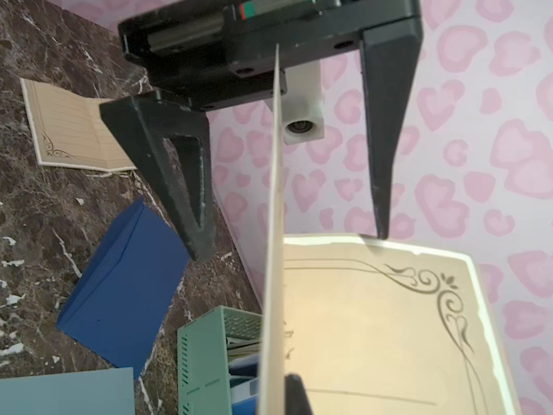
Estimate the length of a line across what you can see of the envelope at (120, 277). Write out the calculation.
Real span ≈ 12.3 cm
Edge pixels: (90, 260), (169, 306)
Apparent span = √((169 - 90)² + (306 - 260)²) = 91 px
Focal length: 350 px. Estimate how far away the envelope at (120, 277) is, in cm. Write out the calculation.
Distance from the camera = focal length · real span / apparent span = 350 · 12.3 / 91 = 47.3 cm
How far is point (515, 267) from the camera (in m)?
0.522
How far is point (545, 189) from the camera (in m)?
0.508
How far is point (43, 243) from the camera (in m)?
0.409
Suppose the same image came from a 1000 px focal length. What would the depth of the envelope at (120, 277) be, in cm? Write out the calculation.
Distance from the camera = focal length · real span / apparent span = 1000 · 12.3 / 91 = 135.2 cm
